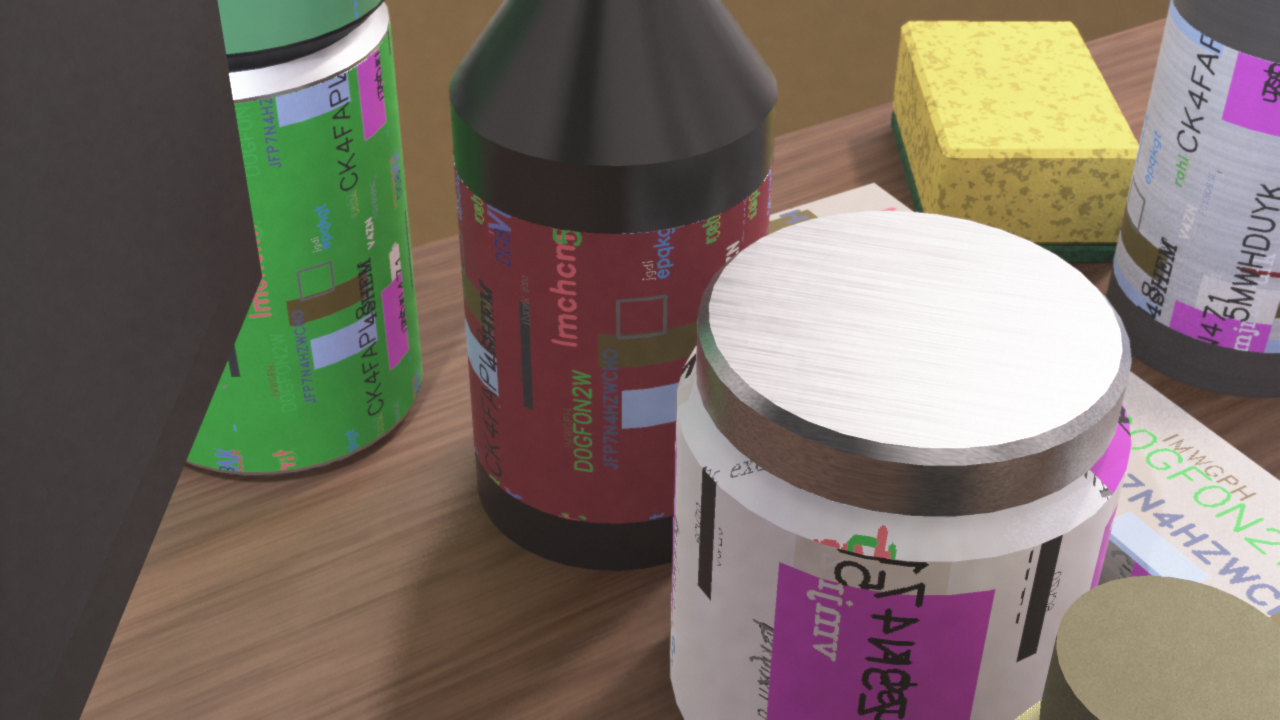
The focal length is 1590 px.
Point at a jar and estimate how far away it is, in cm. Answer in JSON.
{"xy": [890, 472], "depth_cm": 25.7}
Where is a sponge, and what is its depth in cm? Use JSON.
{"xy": [1013, 133], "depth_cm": 46.2}
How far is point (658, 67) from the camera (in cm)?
30.7
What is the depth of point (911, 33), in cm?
51.5
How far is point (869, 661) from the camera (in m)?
0.279
